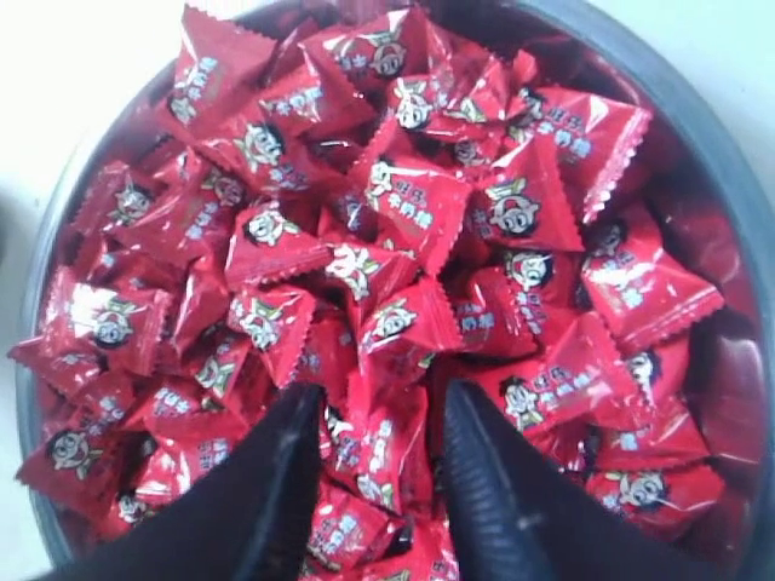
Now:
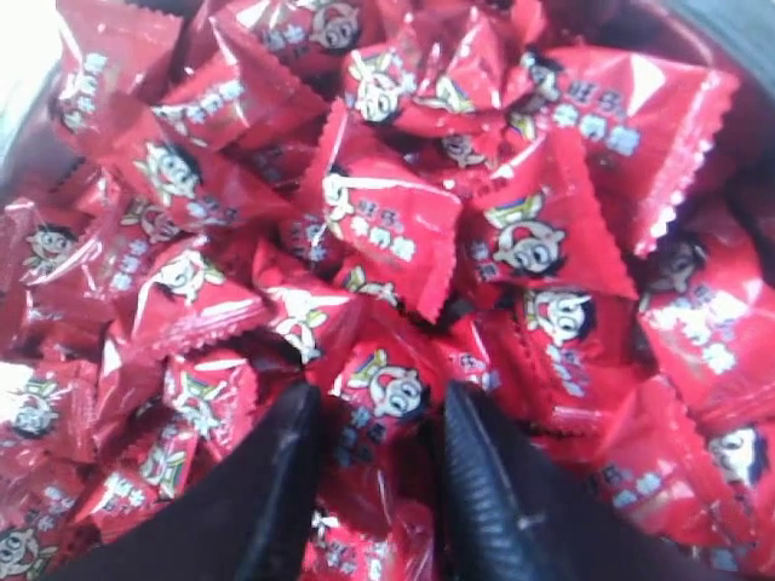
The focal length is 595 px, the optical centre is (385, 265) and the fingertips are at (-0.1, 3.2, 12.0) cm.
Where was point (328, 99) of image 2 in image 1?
[377, 110]
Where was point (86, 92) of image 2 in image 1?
[197, 84]
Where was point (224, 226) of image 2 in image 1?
[293, 190]
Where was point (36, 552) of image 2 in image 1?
[86, 452]
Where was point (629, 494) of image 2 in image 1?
[568, 386]
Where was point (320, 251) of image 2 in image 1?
[356, 223]
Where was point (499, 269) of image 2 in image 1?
[492, 230]
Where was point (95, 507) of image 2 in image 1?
[146, 414]
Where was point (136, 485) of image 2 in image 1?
[182, 398]
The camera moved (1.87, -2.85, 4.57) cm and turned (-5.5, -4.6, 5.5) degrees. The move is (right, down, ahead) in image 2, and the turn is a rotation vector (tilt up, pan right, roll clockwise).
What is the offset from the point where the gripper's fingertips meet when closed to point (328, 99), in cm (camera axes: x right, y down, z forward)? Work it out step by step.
In image 1: (377, 110)
Lens distortion: small
With the camera's turn undone = (377, 110) rotated by (5.5, 4.6, -5.5) degrees = (407, 46)
Parallax in x = 407 - 328 = 79 px
Pixels from centre = 407 - 385 = 22 px
Depth = (focal length * move right - pixels from centre * move ahead) / parallax = (595 * 1.87 - 22 * 4.57) / 79 = (1112.65 - 100.54) / 79 = 1012.11 / 79 = 12.8 cm
Right of the camera = (x - centre x) * depth / focal length = (328 - 385) * 12.8 / 595 = -1.2 cm
Down from the camera = (y - centre y) * depth / focal length = (99 - 265) * 12.8 / 595 = -3.6 cm
From the fingertips = (right, down, depth) - fingertips = (-1.2, -3.6, 12.8) - (-0.1, 3.2, 12.0) = (-1.1, -6.8, 0.8) cm
Between the fingers? no
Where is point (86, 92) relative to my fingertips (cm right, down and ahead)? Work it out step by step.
In image 1: (197, 84)
Lens distortion: small
With the camera's turn undone = (197, 84) rotated by (5.5, 4.6, -5.5) degrees = (224, 42)
Parallax in x = 224 - 86 = 138 px
Pixels from centre = 224 - 385 = -161 px
Depth = (focal length * move right - pixels from centre * move ahead) / parallax = (595 * 1.87 - (-161) * 4.57) / 138 = (1112.65 - (-735.77)) / 138 = 1848.42 / 138 = 13.4 cm
Right of the camera ≈ -6.6 cm
Down from the camera ≈ -3.8 cm
From the fingertips = (right, down, depth) - fingertips = (-6.6, -3.8, 13.4) - (-0.1, 3.2, 12.0) = (-6.5, -7.0, 1.4) cm
Between the fingers? no
